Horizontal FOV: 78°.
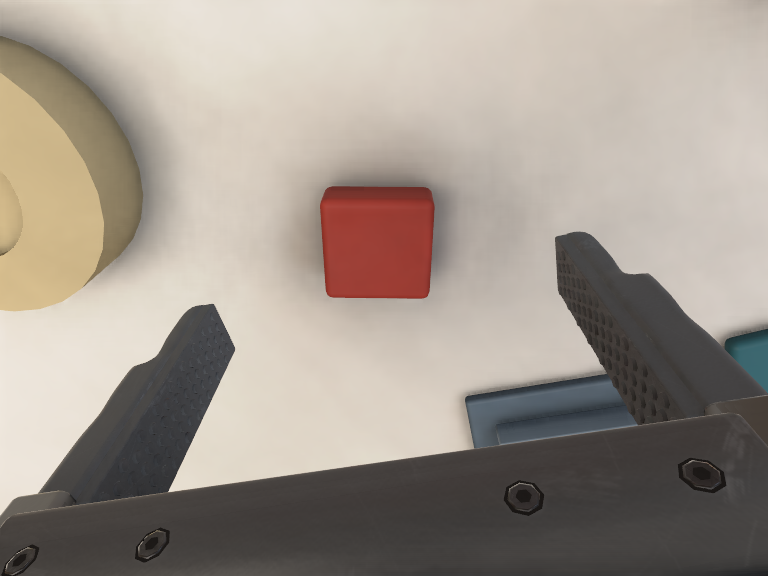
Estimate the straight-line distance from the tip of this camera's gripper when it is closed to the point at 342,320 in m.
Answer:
0.056

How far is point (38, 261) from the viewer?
16.0 cm

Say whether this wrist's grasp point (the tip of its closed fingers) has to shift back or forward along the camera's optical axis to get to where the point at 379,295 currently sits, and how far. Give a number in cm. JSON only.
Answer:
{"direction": "forward", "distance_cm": 2.4}

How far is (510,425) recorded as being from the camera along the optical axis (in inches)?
8.84

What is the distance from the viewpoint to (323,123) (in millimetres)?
165

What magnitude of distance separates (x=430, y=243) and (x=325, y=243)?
38 mm

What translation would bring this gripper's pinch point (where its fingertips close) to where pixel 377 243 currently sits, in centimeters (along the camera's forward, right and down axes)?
(1.3, -0.2, -1.9)

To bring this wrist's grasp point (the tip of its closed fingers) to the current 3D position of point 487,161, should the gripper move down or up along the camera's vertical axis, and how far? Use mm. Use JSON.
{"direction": "up", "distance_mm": 49}

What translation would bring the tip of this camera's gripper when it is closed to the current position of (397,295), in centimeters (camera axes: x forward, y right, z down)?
(2.4, 0.5, 0.0)

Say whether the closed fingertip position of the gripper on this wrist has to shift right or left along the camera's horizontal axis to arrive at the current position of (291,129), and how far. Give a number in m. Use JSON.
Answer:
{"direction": "left", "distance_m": 0.032}

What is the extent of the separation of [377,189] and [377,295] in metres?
0.039

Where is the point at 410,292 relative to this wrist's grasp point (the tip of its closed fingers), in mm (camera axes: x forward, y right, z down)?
(23, 10, -1)

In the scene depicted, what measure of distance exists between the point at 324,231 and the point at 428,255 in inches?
1.51

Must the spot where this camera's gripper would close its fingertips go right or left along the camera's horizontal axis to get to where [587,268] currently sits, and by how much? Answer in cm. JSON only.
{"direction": "right", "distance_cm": 5.3}

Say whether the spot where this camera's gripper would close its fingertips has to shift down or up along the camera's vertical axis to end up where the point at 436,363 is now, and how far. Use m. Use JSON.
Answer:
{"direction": "down", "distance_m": 0.032}

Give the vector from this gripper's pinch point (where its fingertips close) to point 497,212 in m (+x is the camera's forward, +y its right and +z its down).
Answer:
(0.026, 0.044, -0.032)

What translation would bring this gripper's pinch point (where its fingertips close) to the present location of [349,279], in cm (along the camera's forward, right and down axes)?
(2.1, -1.3, -0.6)

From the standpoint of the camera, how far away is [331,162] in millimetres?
172

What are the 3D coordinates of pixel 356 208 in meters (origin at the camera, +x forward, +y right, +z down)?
(0.162, -0.009, -0.027)

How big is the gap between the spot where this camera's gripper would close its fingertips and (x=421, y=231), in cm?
2.8
